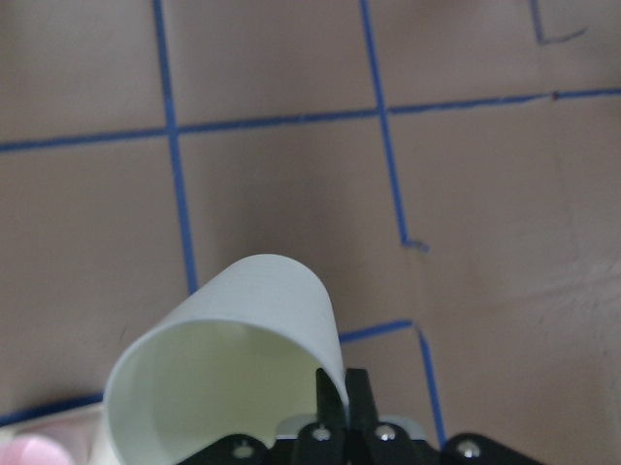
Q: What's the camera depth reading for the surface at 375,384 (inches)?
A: 19 inches
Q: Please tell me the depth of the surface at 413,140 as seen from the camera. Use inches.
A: 20 inches
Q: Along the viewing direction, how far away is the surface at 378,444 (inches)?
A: 4 inches
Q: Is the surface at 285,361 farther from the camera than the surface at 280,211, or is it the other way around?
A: the surface at 280,211
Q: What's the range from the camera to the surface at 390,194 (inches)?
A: 20 inches
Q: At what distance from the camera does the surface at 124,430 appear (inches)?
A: 6 inches
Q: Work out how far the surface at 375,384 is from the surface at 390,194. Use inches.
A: 8 inches
